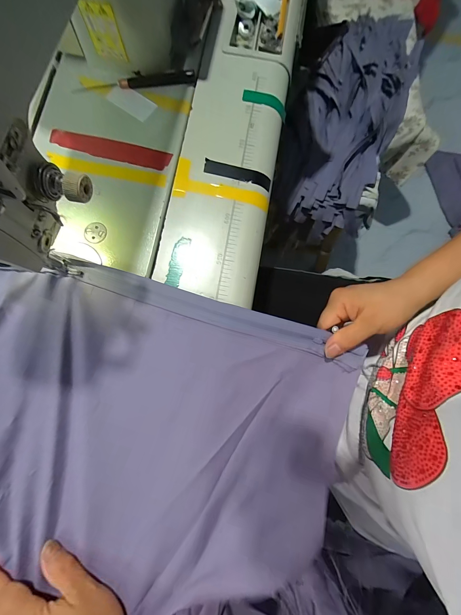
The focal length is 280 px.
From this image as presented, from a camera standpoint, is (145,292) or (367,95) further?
(367,95)

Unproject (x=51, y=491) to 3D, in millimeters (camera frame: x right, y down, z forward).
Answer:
(-168, 173, 260)

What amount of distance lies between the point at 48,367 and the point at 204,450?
18.0 centimetres

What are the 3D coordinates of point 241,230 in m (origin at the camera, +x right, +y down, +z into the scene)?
(0.012, -0.088, 0.314)

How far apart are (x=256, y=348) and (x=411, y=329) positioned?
16.0cm

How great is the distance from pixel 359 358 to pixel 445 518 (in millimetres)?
150

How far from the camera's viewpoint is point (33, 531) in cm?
25.4

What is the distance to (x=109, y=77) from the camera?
1.179 ft

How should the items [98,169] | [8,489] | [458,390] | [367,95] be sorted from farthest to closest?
[367,95]
[98,169]
[8,489]
[458,390]

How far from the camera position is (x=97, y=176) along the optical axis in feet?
1.070

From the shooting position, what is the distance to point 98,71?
35.6cm

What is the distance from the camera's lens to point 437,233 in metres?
1.134

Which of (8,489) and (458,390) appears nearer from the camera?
(458,390)

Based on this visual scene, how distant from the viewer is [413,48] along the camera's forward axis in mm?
795

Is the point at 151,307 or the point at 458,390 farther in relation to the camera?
the point at 151,307

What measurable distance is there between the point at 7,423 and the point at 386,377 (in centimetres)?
37.5

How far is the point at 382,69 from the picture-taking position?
73.5 centimetres

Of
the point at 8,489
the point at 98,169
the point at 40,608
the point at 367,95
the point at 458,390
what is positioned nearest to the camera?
the point at 458,390

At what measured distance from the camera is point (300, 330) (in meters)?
0.298

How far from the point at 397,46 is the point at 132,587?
4.165ft

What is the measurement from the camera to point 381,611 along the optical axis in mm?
419

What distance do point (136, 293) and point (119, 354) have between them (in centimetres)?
6.6

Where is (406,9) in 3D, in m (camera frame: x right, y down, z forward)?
(0.572, -0.970, 0.899)
